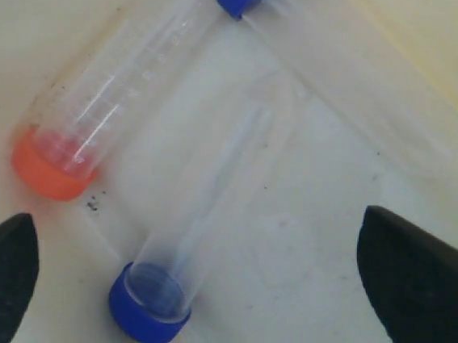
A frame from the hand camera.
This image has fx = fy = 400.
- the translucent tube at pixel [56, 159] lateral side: Left
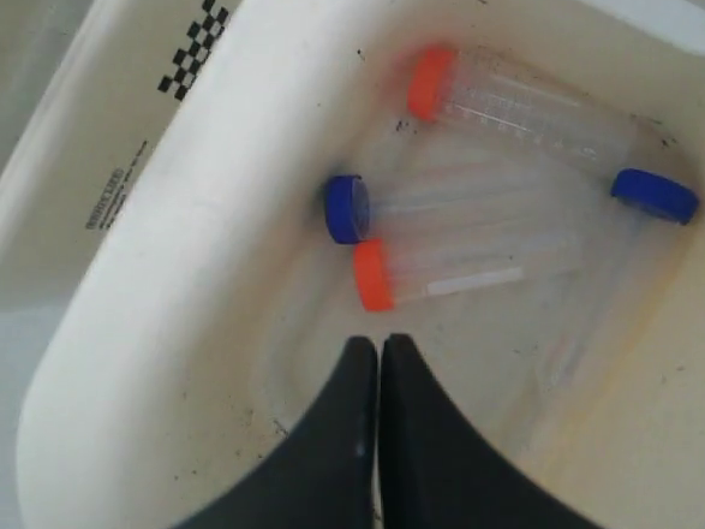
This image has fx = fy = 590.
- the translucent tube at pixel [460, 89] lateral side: Right
